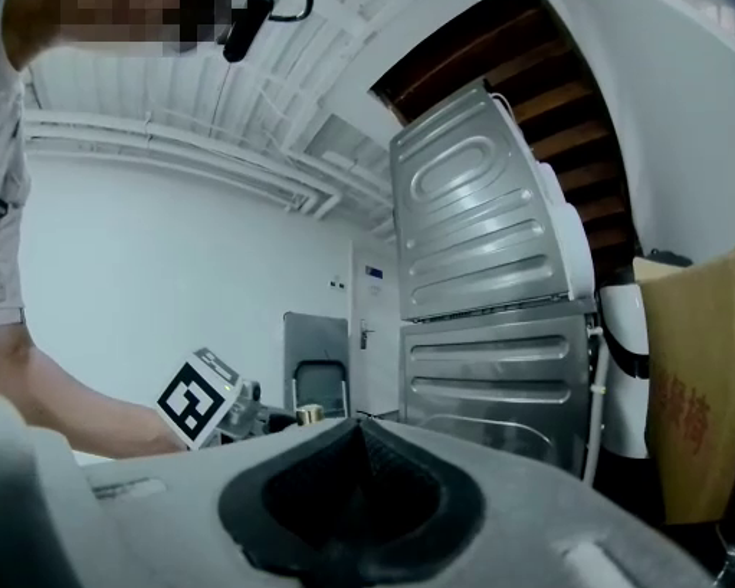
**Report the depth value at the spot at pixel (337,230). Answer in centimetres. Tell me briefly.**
249 centimeters.

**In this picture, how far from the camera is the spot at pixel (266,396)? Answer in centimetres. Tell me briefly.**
About 161 centimeters.

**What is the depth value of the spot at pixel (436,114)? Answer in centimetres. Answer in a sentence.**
The depth is 70 centimeters.

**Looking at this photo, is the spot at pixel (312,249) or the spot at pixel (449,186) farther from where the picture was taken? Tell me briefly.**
Looks like the spot at pixel (312,249).

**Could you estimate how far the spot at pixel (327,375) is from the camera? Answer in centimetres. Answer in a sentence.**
The camera is 184 centimeters from the spot at pixel (327,375).

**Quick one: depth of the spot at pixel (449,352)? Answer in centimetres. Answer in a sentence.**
I'd say 55 centimeters.

